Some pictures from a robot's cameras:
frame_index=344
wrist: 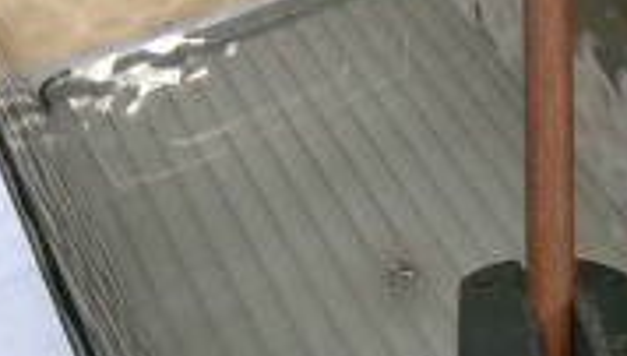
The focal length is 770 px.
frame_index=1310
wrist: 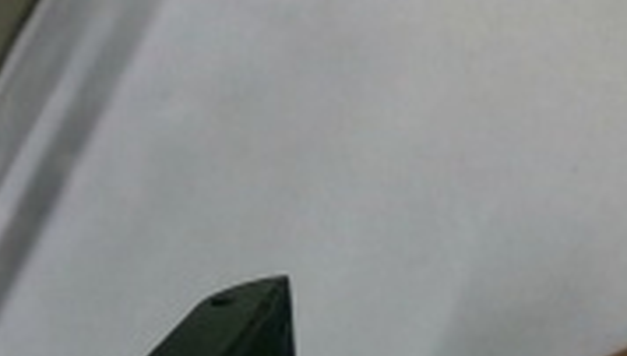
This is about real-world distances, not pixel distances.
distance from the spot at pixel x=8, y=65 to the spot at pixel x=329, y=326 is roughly 9cm
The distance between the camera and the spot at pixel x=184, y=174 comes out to 17cm.
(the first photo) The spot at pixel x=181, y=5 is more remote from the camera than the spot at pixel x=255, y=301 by 6cm.
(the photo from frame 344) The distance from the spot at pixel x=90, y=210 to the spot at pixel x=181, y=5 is 8cm.
